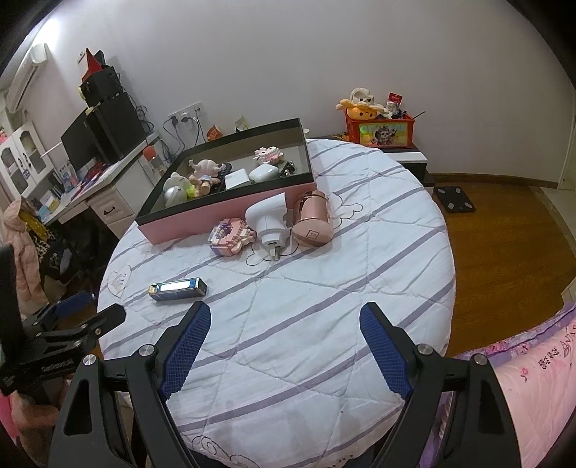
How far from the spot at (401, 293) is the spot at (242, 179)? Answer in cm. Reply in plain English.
The spot at (242, 179) and the spot at (401, 293) are 27.9 centimetres apart.
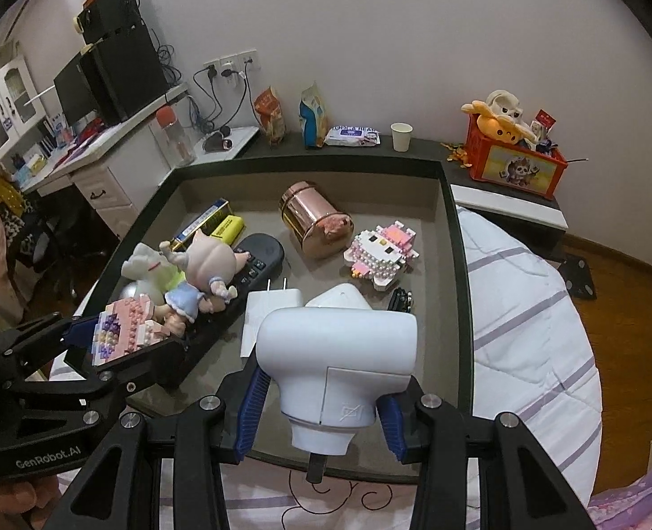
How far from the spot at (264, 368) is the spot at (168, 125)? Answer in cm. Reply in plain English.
The spot at (168, 125) and the spot at (264, 368) are 104.9 centimetres apart.
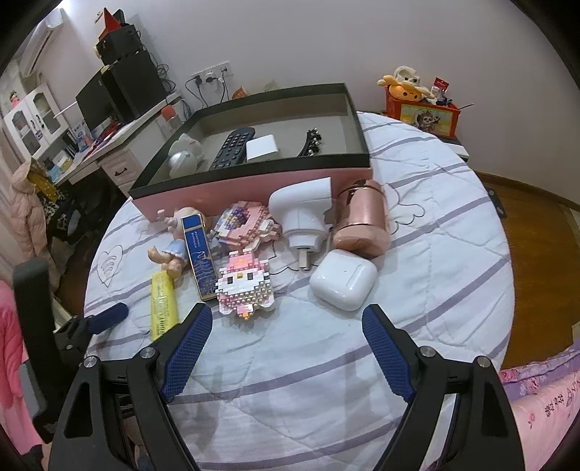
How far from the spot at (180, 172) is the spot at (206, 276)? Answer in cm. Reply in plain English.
The spot at (206, 276) and the spot at (180, 172) are 17.6 centimetres apart.
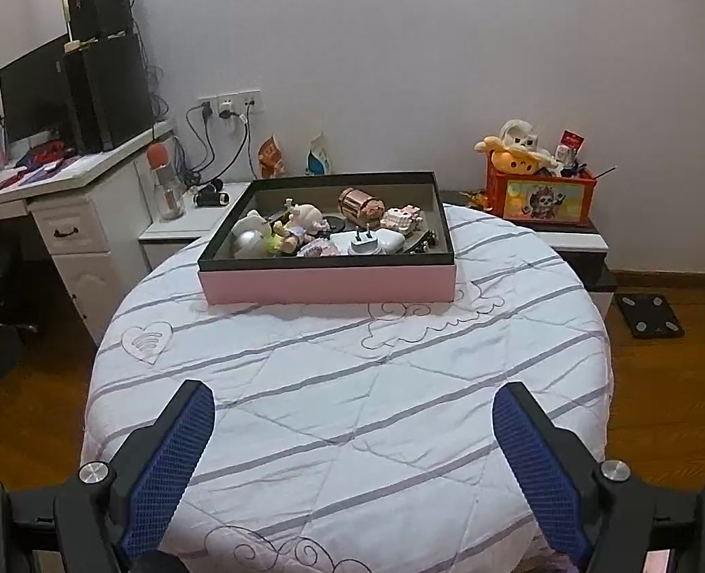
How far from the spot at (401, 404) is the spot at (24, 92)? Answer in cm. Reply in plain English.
The spot at (24, 92) and the spot at (401, 404) are 189.2 centimetres apart.
